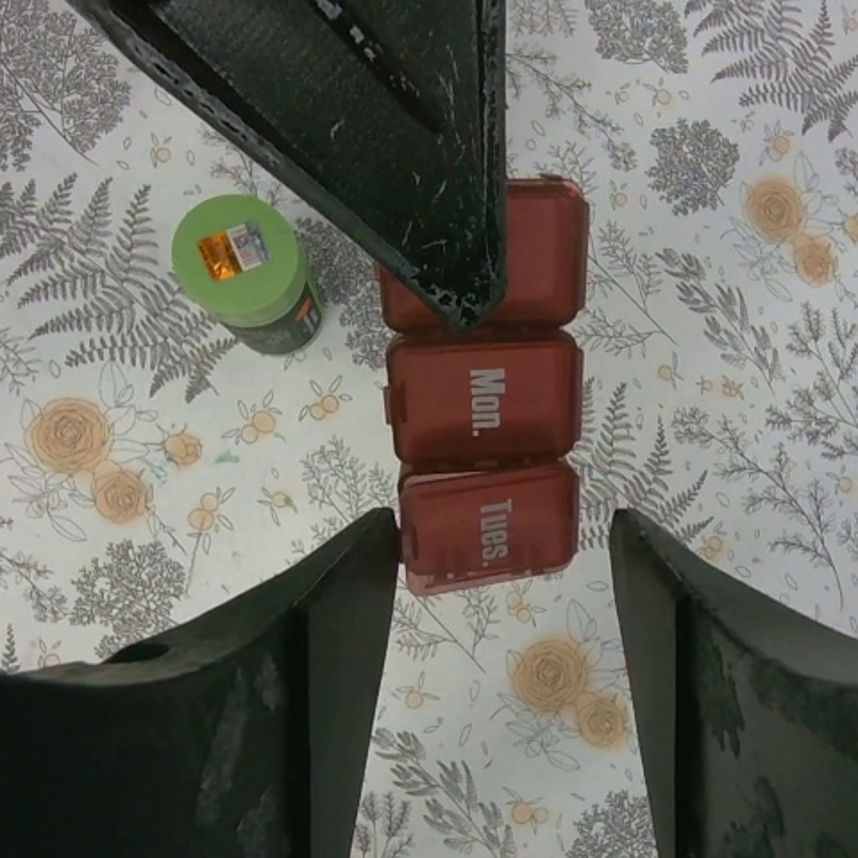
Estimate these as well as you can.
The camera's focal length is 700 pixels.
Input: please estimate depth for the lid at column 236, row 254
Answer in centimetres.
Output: Approximately 28.0 cm.
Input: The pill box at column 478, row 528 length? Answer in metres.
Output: I make the pill box at column 478, row 528 about 0.039 m.
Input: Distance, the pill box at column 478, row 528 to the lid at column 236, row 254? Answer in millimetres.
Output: About 187 mm, straight-line.
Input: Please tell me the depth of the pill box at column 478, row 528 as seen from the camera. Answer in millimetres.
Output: Close to 154 mm.
